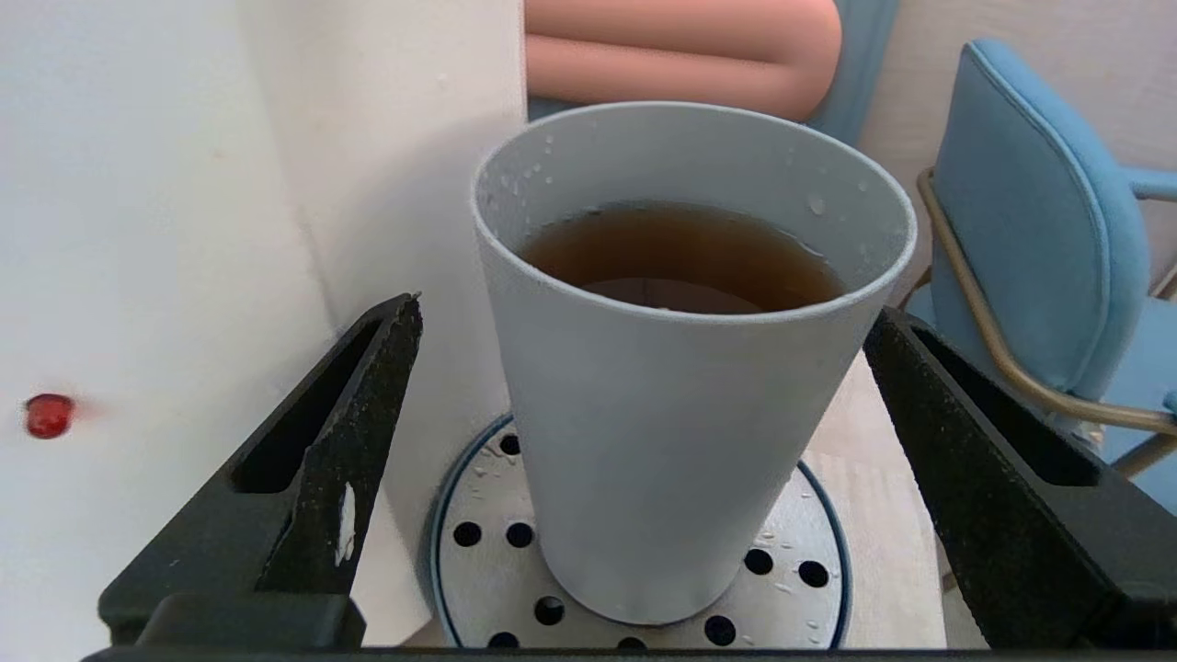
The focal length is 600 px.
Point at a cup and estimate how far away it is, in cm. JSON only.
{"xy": [668, 401], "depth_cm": 9.3}
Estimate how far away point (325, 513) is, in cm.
8.3
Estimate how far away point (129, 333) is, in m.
0.092
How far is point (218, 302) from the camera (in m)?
0.097
